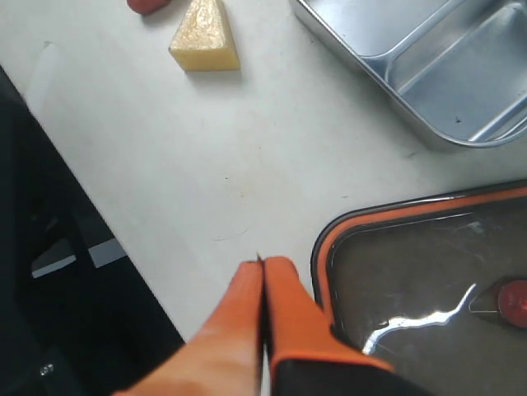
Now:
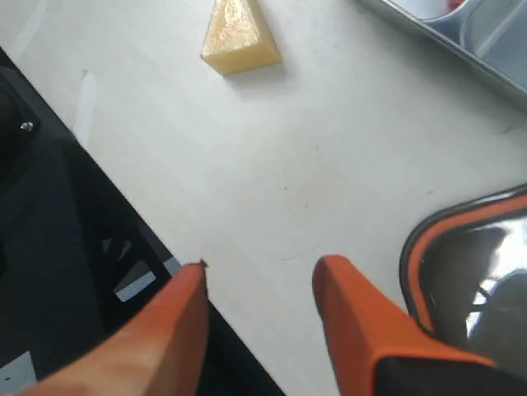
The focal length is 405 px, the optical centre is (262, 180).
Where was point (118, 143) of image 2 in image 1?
[71, 115]
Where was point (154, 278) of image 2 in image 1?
[74, 259]
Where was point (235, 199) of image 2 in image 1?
[179, 182]
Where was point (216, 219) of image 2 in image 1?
[159, 198]
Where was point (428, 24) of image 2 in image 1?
[364, 60]
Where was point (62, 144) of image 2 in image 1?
[12, 106]
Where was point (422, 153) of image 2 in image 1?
[345, 165]
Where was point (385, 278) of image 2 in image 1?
[301, 264]
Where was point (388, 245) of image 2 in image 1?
[307, 237]
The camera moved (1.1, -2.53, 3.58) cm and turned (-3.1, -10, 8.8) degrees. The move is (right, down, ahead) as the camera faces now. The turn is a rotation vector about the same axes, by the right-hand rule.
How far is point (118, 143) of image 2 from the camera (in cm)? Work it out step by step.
In image 1: (71, 115)
Lens distortion: small
Without the rotation = (71, 115) rotated by (3.1, 10, -8.8) degrees = (142, 121)
Shift in x = 142 − 118 = 24 px
Pixels from centre = 142 − 262 = -120 px
Depth = (focal length × move right − pixels from centre × move ahead) ÷ shift = (405 × 1.1 − (-120) × 3.58) ÷ 24 = (445.5 − (-429.6)) ÷ 24 = 875.1 ÷ 24 = 36.5 cm
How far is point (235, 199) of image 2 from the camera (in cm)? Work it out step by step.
In image 1: (179, 182)
Lens distortion: small
Without the rotation = (179, 182) rotated by (3.1, 10, -8.8) degrees = (250, 167)
Shift in y = 167 − 199 = -32 px
Pixels from centre = 167 − 180 = -13 px
Depth = (focal length × move down − pixels from centre × move ahead) ÷ shift = (405 × (-2.53) − (-13) × 3.58) ÷ (-32) = (-1024.65 − (-46.54)) ÷ (-32) = -978.11 ÷ (-32) = 30.6 cm
